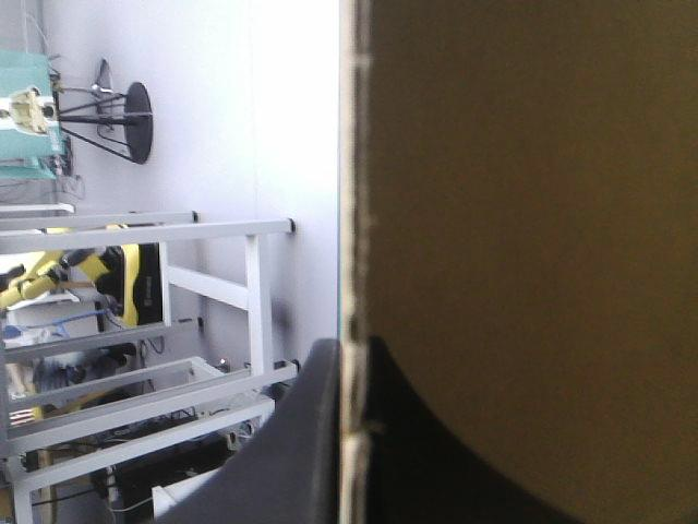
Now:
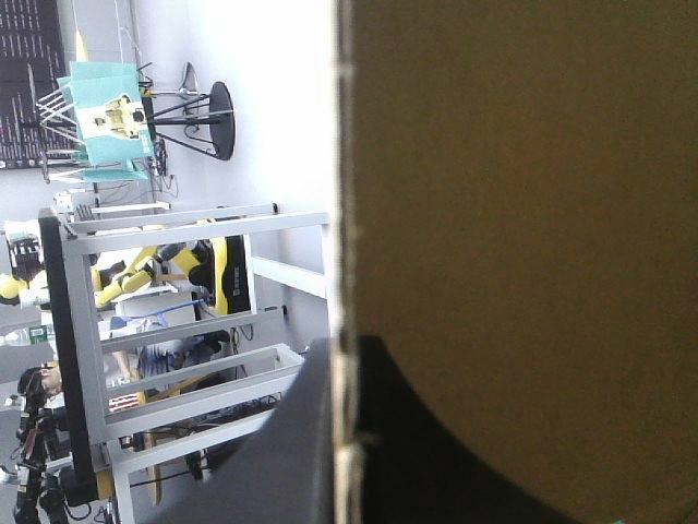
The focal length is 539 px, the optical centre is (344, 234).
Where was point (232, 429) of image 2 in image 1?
[144, 444]
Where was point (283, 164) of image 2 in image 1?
[205, 172]
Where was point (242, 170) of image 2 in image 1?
[158, 175]
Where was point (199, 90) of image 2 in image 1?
[114, 88]
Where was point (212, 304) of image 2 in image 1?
[119, 314]
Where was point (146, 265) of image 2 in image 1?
[50, 271]
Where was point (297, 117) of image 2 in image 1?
[222, 126]
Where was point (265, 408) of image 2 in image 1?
[178, 423]
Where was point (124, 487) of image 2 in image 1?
[25, 506]
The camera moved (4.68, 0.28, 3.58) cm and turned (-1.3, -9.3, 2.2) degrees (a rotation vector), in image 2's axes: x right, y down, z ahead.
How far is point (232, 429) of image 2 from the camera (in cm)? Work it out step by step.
Match in image 1: (144, 444)
Lens distortion: small
Corrected for the turn = (144, 444) rotated by (1.3, 9.3, -2.2) degrees = (247, 427)
Shift in x = 247 - 232 = 15 px
Pixels from centre = 247 - 344 = -97 px
Depth = (focal length * move right - pixels from centre * move ahead) / shift = (539 * 4.68 - (-97) * 3.58) / 15 = (2522.52 - (-347.26)) / 15 = 2869.78 / 15 = 191.3 cm
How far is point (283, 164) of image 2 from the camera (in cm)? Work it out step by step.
Match in image 1: (205, 172)
Lens distortion: small
Corrected for the turn = (205, 172) rotated by (1.3, 9.3, -2.2) degrees = (293, 165)
Shift in x = 293 - 283 = 10 px
Pixels from centre = 293 - 344 = -51 px
Depth = (focal length * move right - pixels from centre * move ahead) / shift = (539 * 4.68 - (-51) * 3.58) / 10 = (2522.52 - (-182.58)) / 10 = 2705.1 / 10 = 270.5 cm
